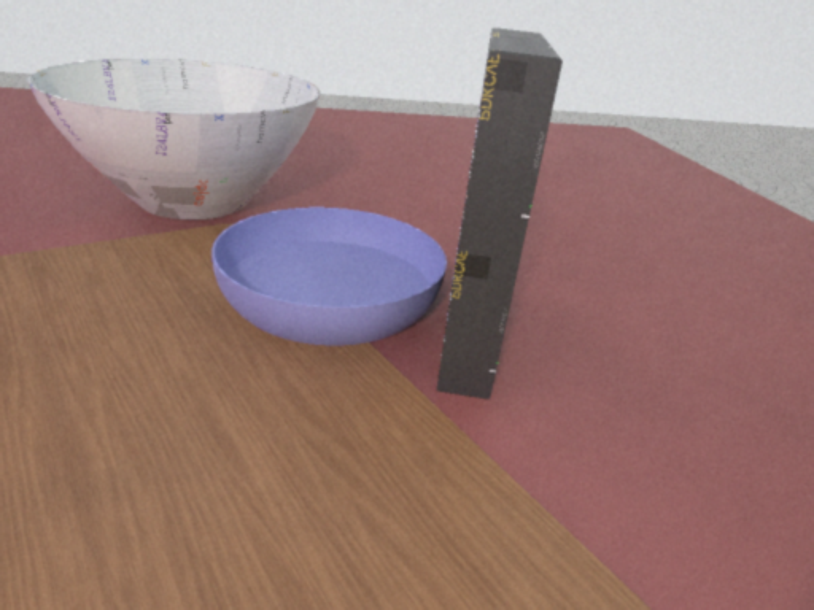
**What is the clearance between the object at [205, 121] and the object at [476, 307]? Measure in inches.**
4.7

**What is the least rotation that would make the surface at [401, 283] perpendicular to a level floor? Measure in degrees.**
90

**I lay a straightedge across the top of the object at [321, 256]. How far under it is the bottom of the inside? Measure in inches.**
0.8

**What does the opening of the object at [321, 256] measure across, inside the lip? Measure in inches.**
4.8

